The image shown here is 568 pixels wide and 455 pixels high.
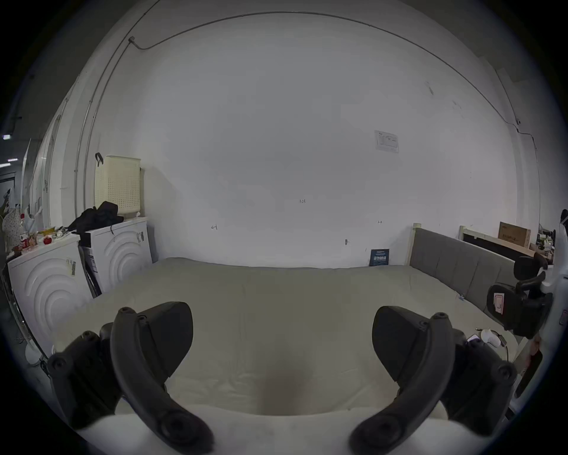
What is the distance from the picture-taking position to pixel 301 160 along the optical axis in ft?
3.555

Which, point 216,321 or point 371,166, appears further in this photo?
point 371,166

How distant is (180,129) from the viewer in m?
1.031

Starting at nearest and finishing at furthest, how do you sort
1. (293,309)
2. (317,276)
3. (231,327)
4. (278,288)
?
(231,327) < (293,309) < (278,288) < (317,276)

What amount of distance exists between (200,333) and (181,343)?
576 mm

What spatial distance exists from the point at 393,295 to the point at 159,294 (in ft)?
3.996

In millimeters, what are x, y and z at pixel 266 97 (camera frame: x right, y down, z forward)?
(-128, -960, 987)

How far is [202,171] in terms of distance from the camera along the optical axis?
43.33 inches

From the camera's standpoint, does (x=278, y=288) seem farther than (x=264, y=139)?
No

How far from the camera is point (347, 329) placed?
1.758ft

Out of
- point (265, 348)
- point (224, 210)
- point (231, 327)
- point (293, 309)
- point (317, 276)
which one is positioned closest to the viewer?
point (265, 348)

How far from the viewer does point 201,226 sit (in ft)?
3.850

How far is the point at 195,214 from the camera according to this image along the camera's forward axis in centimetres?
115.8

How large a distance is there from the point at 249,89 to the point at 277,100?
0.246 metres

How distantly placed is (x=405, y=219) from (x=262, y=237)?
3.783 feet

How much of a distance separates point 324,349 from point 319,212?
34.21 inches

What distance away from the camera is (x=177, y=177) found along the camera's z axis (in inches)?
43.66

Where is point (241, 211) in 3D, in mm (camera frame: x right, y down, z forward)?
(-300, -121, 1148)

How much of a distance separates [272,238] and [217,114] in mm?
1031

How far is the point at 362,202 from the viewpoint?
1.130 m

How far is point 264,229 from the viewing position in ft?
3.832

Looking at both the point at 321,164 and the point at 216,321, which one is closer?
the point at 216,321

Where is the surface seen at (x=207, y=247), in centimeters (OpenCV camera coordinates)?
(-59.1, 15.0, 120.0)
